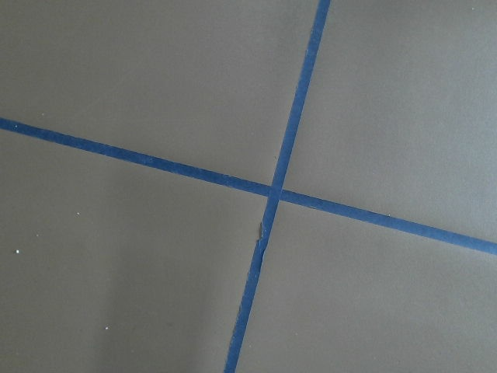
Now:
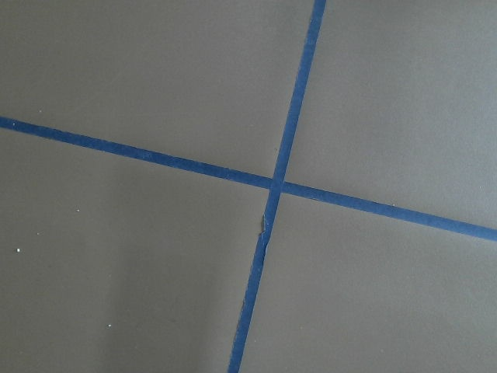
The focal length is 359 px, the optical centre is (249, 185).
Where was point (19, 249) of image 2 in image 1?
[18, 251]
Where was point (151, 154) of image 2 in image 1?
[151, 159]
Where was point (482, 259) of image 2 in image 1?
[474, 270]
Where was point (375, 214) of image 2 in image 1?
[371, 223]
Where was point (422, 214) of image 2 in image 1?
[417, 224]
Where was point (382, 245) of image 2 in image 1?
[377, 254]
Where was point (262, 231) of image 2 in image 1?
[259, 237]
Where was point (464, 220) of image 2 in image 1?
[458, 231]
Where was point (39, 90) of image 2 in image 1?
[42, 93]
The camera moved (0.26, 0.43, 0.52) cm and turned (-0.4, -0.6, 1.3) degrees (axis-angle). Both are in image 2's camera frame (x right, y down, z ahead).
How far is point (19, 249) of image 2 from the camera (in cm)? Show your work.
In image 1: (18, 251)
Lens distortion: small
With the camera's turn undone = (18, 251) rotated by (0.4, 0.6, -1.3) degrees = (25, 253)
Parallax in x = 25 − 19 = 6 px, too small to triangulate
Depth by eye ≈ 32.4 cm
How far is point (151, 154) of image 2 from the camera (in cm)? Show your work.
In image 1: (151, 159)
Lens distortion: small
With the camera's turn undone = (151, 159) rotated by (0.4, 0.6, -1.3) degrees = (154, 159)
Parallax in y = 159 − 154 = 5 px, too small to triangulate
Depth by eye ≈ 32.2 cm
